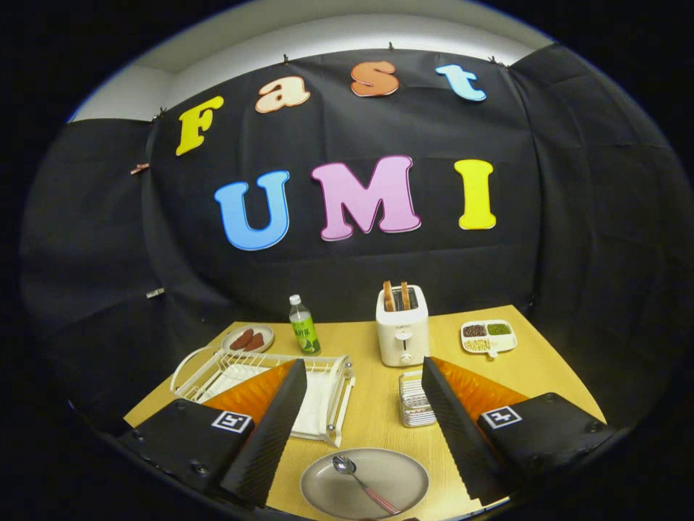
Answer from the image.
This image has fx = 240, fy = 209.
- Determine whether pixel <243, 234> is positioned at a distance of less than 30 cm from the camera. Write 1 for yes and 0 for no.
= 0
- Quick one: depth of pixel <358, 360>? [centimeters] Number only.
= 58.3
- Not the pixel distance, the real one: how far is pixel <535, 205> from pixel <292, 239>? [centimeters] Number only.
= 98.4
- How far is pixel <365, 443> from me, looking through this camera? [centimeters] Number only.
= 30.2
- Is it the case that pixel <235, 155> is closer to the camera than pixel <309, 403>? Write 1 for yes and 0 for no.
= 0
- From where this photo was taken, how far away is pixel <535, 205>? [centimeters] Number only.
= 72.0
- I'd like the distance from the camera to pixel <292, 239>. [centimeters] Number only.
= 83.6
